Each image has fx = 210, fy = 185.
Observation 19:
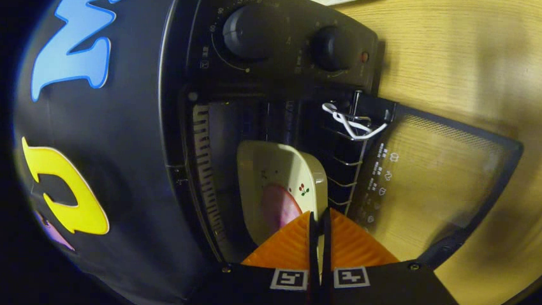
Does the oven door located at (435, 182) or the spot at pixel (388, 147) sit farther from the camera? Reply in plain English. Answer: Depth comparison of the oven door located at (435, 182) and the spot at pixel (388, 147): the farther is the spot at pixel (388, 147).
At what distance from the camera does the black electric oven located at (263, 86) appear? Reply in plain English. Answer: The estimated depth of the black electric oven located at (263, 86) from the camera is 0.121 metres.
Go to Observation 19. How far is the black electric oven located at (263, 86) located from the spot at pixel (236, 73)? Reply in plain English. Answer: The distance separating the black electric oven located at (263, 86) and the spot at pixel (236, 73) is roughly 0.021 metres.
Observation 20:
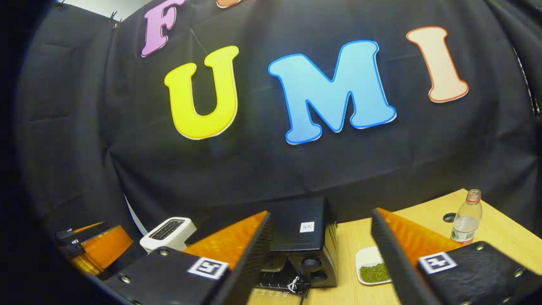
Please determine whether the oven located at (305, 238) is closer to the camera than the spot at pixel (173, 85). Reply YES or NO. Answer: YES
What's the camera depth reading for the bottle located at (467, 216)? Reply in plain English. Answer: The z-distance from the camera to the bottle located at (467, 216) is 0.232 metres.
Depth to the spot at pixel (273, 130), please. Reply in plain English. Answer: Relative to the camera, the spot at pixel (273, 130) sits at a depth of 0.590 metres.
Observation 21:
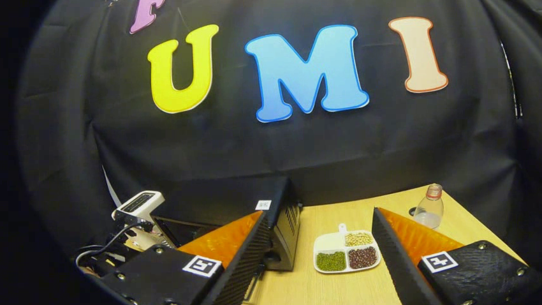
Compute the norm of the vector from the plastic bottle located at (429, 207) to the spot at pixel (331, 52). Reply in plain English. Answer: The plastic bottle located at (429, 207) and the spot at pixel (331, 52) sit about 0.493 metres from each other.
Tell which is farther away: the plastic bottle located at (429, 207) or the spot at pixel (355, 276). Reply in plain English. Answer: Of the plastic bottle located at (429, 207) and the spot at pixel (355, 276), the more distant from the viewpoint is the spot at pixel (355, 276).
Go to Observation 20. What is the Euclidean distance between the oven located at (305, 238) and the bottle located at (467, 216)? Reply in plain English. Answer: The segment joining the oven located at (305, 238) and the bottle located at (467, 216) has a length of 0.322 metres.
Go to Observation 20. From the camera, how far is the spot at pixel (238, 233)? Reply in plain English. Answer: By my estimate, the spot at pixel (238, 233) is 0.124 metres from the camera.
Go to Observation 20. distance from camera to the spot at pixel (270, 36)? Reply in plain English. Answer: The distance between the lens and the spot at pixel (270, 36) is 0.516 metres.
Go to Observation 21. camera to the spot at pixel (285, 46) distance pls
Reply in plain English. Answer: From the lens, the spot at pixel (285, 46) is about 0.495 metres away.
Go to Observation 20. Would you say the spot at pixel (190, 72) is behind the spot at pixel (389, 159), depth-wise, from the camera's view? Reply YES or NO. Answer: YES
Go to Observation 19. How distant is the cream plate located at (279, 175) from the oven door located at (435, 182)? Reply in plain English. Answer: The distance from the oven door located at (435, 182) to the cream plate located at (279, 175) is 0.146 metres.
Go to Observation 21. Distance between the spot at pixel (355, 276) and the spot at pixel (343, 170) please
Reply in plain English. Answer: distance from the spot at pixel (355, 276) to the spot at pixel (343, 170) is roughly 0.361 metres
